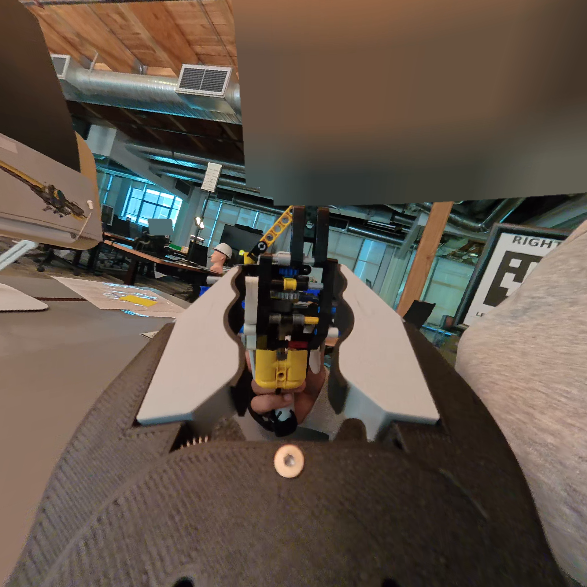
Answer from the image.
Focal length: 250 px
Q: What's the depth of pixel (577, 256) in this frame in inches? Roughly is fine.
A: 6 in
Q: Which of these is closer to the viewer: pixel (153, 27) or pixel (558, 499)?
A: pixel (558, 499)
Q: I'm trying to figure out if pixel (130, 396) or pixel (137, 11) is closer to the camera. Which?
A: pixel (130, 396)
